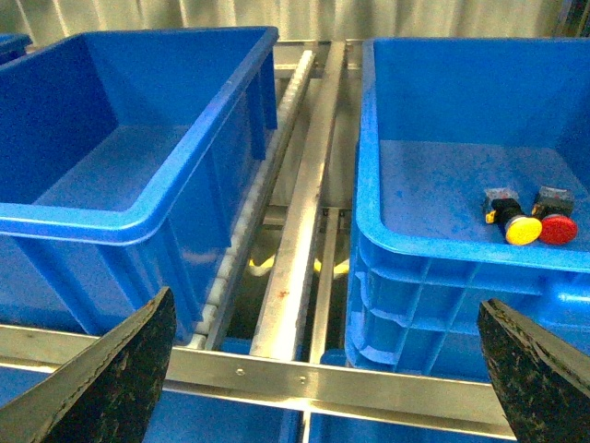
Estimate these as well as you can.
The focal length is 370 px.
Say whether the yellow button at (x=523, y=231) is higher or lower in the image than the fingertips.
higher
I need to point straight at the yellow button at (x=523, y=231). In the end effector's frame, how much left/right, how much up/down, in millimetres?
right by 256 mm, then down by 147 mm
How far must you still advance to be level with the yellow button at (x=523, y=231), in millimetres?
289 mm
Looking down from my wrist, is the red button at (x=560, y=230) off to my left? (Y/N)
N
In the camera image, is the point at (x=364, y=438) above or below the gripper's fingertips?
below
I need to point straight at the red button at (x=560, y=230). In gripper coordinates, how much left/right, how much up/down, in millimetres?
right by 295 mm, then down by 143 mm
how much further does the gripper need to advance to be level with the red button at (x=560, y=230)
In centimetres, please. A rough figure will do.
28 cm
